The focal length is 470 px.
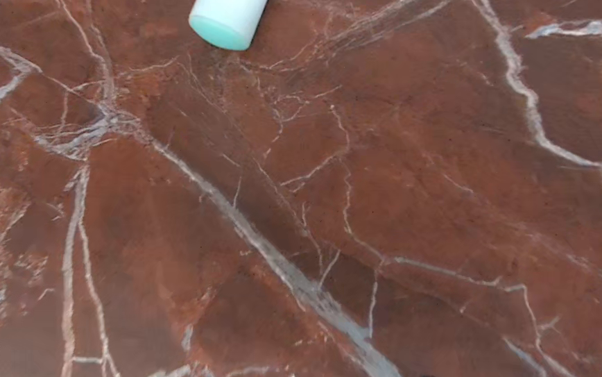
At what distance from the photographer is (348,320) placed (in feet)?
0.582

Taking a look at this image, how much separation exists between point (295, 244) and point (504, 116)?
3.32 inches

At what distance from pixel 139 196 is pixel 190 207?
2.2cm

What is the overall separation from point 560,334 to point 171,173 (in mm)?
139

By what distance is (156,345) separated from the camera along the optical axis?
176 mm

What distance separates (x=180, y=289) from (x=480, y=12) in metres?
0.148

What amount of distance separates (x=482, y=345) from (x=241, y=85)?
0.387 ft

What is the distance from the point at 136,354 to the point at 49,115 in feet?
0.331

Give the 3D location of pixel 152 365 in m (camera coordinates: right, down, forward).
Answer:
(-0.057, 0.063, 0.175)

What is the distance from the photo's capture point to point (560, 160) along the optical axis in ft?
0.601

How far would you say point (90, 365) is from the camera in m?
0.175

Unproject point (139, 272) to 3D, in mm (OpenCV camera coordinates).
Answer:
(-64, 31, 178)

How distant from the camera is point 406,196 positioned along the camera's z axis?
0.182 meters

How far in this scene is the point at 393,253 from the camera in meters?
0.180

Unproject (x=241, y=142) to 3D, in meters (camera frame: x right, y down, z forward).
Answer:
(-0.025, -0.017, 0.184)

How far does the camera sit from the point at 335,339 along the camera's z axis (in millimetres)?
177

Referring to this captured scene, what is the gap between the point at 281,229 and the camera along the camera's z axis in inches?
7.10

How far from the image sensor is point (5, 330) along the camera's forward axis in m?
0.175
